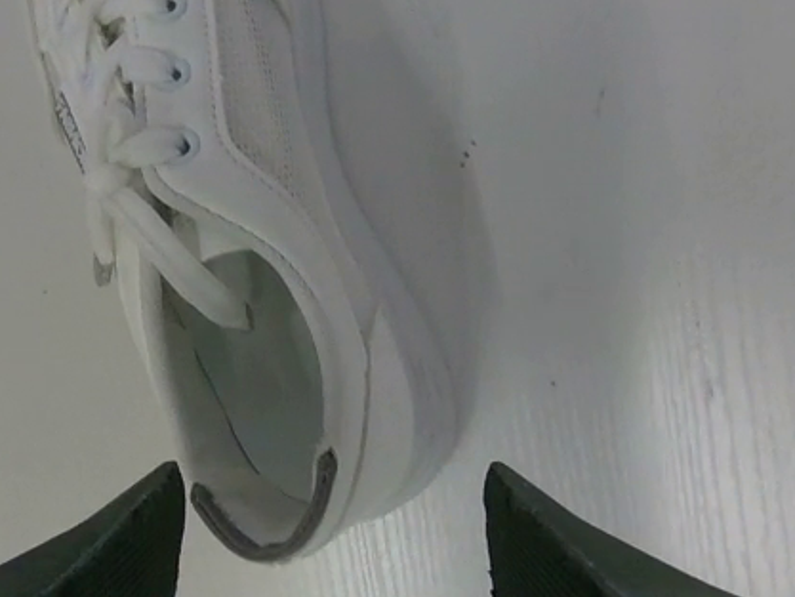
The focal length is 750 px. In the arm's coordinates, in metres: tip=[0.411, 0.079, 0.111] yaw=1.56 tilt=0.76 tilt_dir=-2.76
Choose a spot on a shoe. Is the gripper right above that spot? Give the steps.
Shoe: at (136, 77)
Going straight down, the gripper lands at: (403, 419)
Error right in the image ≈ -0.061 m
Error up in the image ≈ 0.086 m
Image right, in the arm's axes = (cos(yaw), sin(yaw)) = (cos(1.56), sin(1.56)) = (0.011, 1.000)
Image up, in the arm's axes = (-sin(yaw), cos(yaw)) = (-1.000, 0.011)
Move = error right × image right + error up × image up = -0.061 × (0.011, 1.000) + 0.086 × (-1.000, 0.011) = (-0.087, -0.060) m
New position = tip + move = (0.411, 0.079) + (-0.087, -0.060) = (0.324, 0.019) m
Distance to move = √((-0.087)² + (-0.060)²) = 0.106 m
Lined up (within 0.02 m)? 0.106 ≥ 0.02, so no
